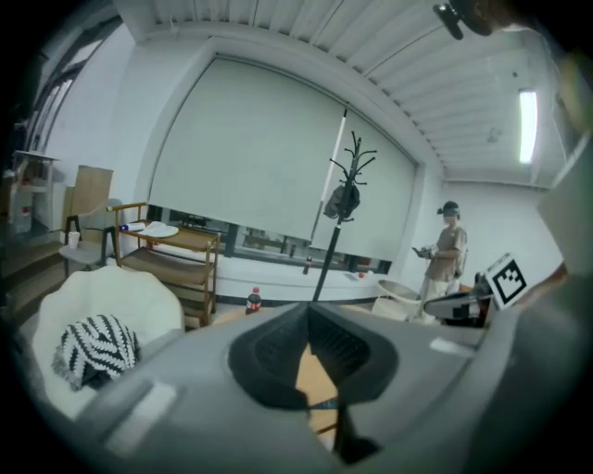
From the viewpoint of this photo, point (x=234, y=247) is 1.3m away.
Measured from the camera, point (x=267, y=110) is 1.1m away.
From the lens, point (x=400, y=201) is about 1.9m away.
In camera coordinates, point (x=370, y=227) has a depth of 1.8m.
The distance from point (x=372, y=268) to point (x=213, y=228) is 2.4m.
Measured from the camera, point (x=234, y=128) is 1.0m away.
